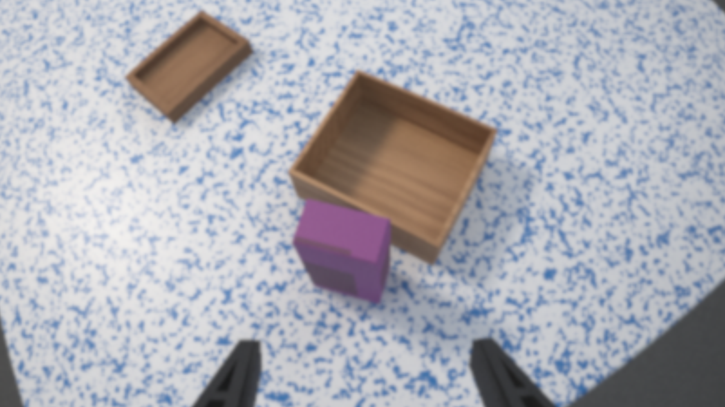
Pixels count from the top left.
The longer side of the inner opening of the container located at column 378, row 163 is 8 cm.
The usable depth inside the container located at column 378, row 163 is 3 cm.
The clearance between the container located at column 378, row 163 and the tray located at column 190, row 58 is 8 cm.
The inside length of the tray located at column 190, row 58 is 6 cm.
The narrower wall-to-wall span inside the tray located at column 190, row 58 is 4 cm.
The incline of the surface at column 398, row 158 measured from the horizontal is 0 deg.
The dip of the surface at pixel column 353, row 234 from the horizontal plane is 0 deg.
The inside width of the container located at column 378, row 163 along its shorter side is 7 cm.
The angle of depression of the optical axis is 66 deg.
